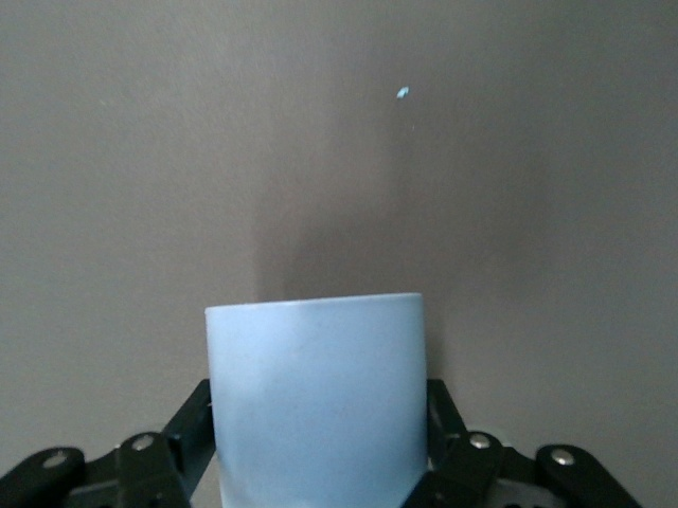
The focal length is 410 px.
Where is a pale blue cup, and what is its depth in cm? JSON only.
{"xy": [319, 380], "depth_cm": 11.5}
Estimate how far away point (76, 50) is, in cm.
22.3
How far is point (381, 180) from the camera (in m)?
0.22
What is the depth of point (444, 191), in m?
0.22
